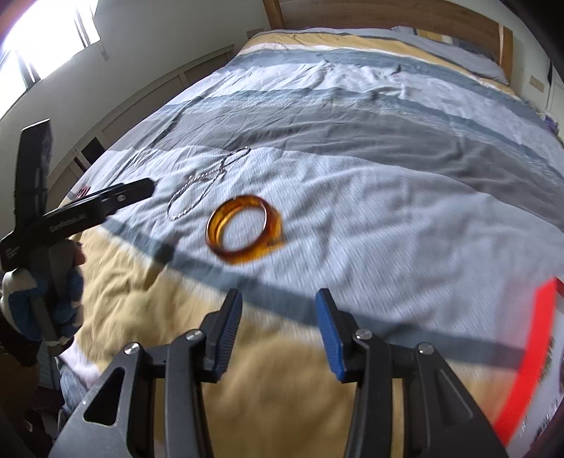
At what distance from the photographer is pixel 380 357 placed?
0.062 metres

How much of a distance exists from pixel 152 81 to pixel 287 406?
5.493 ft

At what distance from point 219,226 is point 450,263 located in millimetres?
239

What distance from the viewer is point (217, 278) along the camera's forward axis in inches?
7.78

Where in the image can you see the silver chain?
(204, 186)

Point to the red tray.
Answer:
[529, 352]

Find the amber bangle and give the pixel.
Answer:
(245, 228)

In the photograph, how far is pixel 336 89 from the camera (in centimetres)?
38.5

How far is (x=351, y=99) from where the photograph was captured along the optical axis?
0.345m

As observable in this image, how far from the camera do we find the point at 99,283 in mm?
225

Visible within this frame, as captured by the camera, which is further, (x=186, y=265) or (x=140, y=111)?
(x=140, y=111)

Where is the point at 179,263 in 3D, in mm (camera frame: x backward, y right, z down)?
(-217, -109, 29)

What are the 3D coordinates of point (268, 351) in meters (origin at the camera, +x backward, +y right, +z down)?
(-0.151, -0.008, 0.088)

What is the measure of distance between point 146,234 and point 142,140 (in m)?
0.378

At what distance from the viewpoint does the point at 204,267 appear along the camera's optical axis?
0.208m

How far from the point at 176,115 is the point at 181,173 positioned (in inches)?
12.87

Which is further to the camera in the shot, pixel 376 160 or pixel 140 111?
pixel 140 111

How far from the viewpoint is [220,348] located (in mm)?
74

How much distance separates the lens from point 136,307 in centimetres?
19.4

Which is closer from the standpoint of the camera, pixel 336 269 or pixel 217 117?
pixel 336 269
